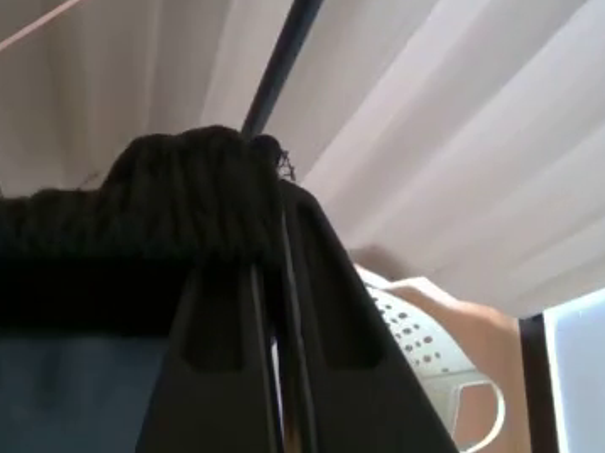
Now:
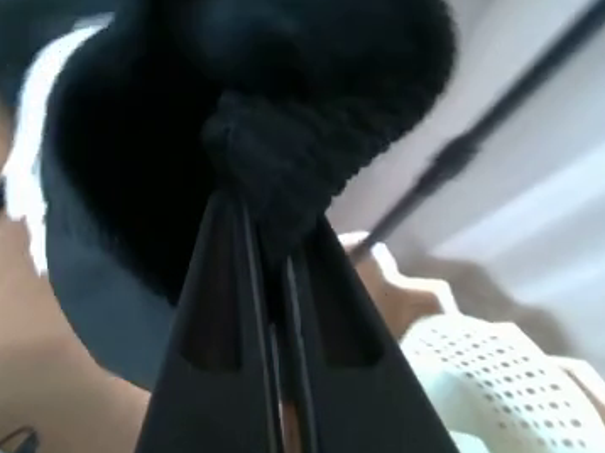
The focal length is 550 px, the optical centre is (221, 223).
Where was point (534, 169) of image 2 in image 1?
[323, 134]
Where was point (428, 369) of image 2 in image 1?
hidden
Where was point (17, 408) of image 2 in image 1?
out of view
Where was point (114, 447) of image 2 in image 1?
out of view
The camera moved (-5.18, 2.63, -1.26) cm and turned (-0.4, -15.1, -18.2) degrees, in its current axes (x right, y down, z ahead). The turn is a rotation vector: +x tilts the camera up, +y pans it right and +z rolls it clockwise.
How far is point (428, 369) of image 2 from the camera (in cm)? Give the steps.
Same point in image 1: hidden, so can't triangulate
Estimated depth ≈ 126.9 cm
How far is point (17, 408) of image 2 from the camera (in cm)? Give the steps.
Same point in image 1: out of view, so can't triangulate
Estimated depth ≈ 116.9 cm
